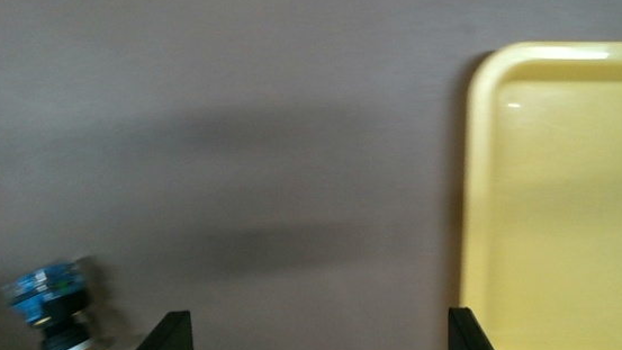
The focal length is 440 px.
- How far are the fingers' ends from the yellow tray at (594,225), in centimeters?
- 24.3 centimeters.
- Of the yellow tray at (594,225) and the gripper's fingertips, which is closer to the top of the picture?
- The yellow tray at (594,225).
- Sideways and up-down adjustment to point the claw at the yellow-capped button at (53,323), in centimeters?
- 19.3 centimeters to the left, 7.0 centimeters down.
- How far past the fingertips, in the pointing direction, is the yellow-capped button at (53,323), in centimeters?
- 12.9 centimeters.
